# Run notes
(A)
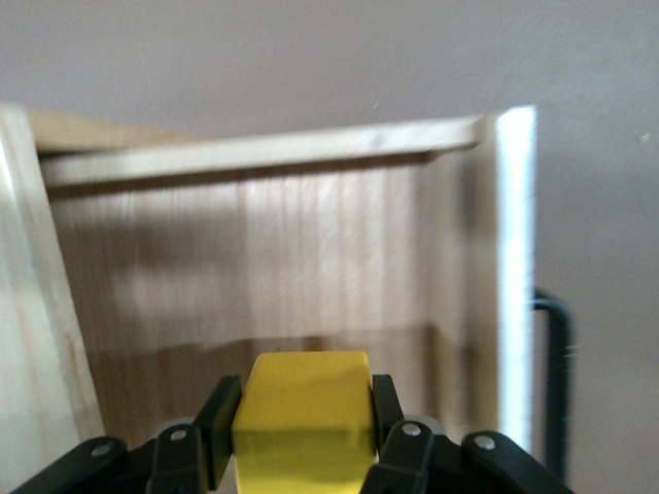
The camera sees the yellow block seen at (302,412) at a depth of 13cm.
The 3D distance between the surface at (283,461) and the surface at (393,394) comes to 4cm.
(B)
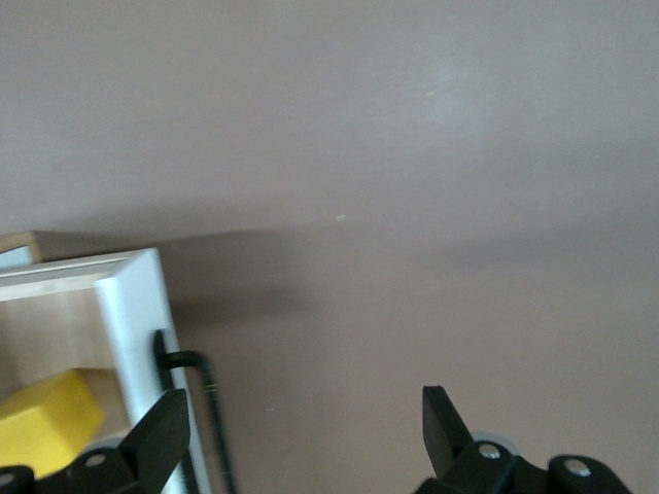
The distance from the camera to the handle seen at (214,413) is 30cm.
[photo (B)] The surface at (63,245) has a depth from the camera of 40cm.
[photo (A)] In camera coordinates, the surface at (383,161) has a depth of 17cm.
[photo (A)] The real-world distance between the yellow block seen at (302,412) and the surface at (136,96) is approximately 28cm.
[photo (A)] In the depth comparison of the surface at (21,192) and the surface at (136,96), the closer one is the surface at (21,192).
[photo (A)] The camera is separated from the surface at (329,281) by 18cm.
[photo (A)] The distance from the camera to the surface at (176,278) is 18cm.
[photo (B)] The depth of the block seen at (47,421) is 27cm.
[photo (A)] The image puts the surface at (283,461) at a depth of 13cm.
